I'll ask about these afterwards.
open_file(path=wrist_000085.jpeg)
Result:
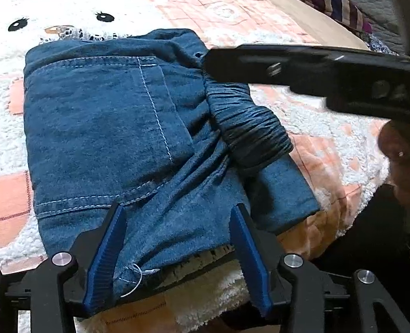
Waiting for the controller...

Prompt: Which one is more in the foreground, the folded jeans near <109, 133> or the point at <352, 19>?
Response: the folded jeans near <109, 133>

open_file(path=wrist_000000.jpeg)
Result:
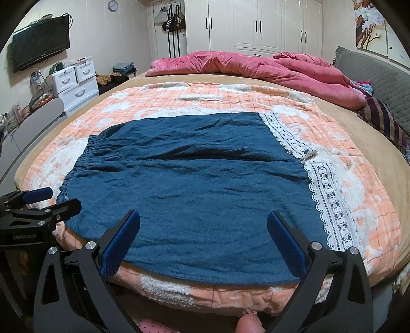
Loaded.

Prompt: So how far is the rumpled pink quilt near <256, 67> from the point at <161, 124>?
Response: 0.841 metres

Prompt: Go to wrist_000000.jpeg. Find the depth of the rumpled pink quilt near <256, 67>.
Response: 0.827 metres

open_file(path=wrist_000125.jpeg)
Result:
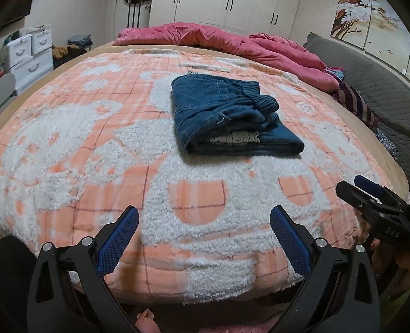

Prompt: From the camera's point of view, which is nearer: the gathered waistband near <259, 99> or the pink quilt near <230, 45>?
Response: the gathered waistband

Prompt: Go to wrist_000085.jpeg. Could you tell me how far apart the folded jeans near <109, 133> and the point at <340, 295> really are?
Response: 0.131 metres

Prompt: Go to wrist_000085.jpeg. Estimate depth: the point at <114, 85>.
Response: 0.148 metres

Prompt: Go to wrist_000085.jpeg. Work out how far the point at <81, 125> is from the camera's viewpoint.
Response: 0.131 metres

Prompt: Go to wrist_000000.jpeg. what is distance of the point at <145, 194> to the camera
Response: 0.214 metres

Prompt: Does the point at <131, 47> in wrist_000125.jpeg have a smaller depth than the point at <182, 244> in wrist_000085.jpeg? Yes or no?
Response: no

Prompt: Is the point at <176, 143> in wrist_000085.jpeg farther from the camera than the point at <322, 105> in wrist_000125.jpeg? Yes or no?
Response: no

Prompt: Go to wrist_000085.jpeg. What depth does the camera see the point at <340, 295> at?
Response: 0.069 metres

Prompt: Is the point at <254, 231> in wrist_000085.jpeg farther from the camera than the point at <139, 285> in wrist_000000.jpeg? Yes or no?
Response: no

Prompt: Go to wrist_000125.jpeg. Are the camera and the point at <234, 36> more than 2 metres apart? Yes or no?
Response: no

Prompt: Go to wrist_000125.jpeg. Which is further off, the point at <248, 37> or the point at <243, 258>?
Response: the point at <248, 37>

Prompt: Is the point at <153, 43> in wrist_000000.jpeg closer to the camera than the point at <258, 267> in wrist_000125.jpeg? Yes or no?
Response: no

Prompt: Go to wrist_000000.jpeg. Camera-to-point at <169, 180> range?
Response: 0.233 metres

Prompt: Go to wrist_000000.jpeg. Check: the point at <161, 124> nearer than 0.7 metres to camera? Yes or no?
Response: yes

